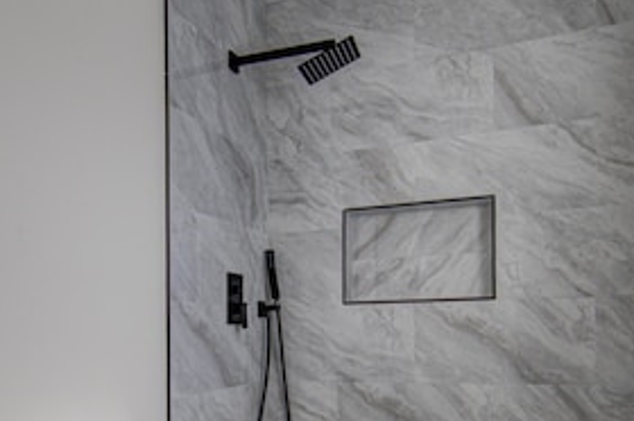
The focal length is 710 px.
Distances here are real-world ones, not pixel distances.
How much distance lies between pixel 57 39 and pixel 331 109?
1325 mm

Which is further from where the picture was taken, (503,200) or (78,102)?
(503,200)

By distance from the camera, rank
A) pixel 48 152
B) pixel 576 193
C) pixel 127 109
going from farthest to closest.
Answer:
pixel 576 193, pixel 127 109, pixel 48 152

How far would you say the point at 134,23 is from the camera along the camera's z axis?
2.09 metres

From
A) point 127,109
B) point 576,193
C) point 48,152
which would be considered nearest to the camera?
point 48,152

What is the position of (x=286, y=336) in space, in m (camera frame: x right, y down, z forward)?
(-0.13, 0.51, 2.83)

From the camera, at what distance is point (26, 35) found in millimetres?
1632

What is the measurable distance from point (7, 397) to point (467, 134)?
185cm

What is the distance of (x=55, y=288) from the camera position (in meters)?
1.66

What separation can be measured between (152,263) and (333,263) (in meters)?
0.90

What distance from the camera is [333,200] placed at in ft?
9.30

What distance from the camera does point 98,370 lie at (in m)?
1.80

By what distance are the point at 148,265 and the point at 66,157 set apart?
0.46 meters

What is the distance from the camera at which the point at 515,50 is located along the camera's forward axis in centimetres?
267

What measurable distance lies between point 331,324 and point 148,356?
93 centimetres

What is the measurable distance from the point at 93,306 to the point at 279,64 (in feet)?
4.89

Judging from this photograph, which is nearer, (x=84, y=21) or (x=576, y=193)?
(x=84, y=21)

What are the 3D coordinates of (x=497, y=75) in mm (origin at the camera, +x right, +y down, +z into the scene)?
(637, -479, 2682)

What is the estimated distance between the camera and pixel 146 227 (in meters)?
2.08

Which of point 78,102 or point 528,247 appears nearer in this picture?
point 78,102

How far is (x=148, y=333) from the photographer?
2.04m

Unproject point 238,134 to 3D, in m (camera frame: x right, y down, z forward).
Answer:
(-0.30, -0.28, 2.71)

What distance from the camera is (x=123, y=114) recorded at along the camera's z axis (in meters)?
2.01
